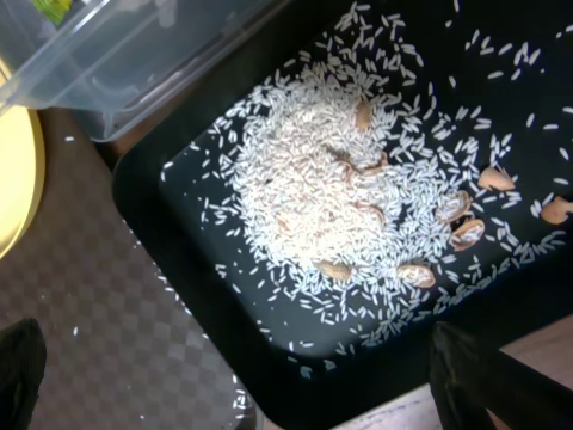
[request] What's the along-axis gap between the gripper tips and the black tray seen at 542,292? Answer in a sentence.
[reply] Looking down the gripper's axis, the fingertips are behind the black tray seen at 542,292 by 8.3cm.
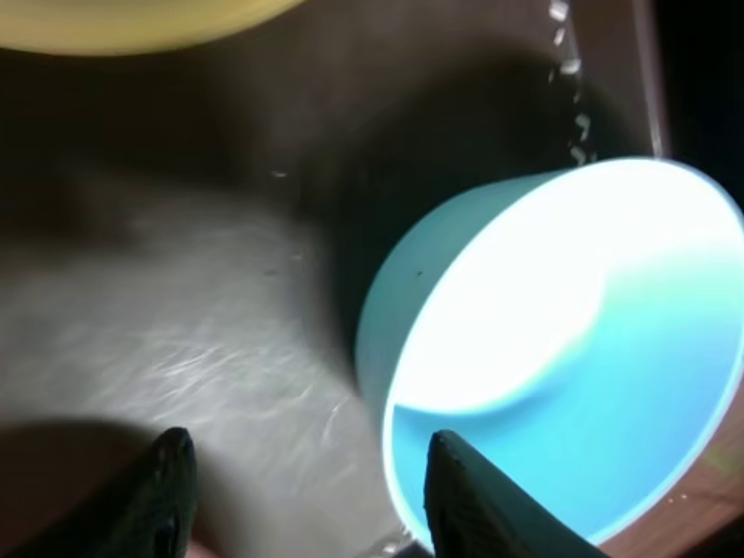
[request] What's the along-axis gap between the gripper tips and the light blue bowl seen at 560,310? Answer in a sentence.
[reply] Looking down the gripper's axis, the fingertips are behind the light blue bowl seen at 560,310 by 8.6cm.
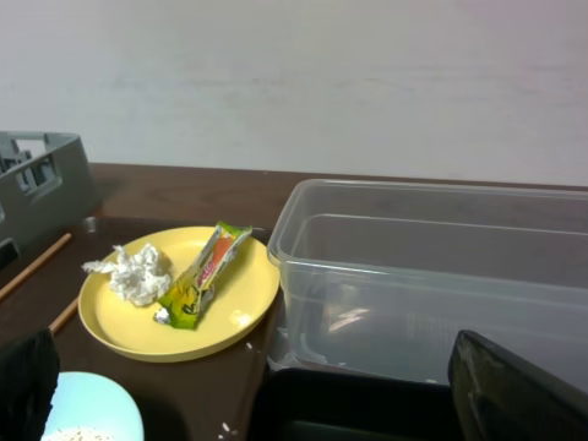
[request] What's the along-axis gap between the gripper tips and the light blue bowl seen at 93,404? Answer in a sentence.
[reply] Looking down the gripper's axis, the fingertips are behind the light blue bowl seen at 93,404 by 10.0cm.
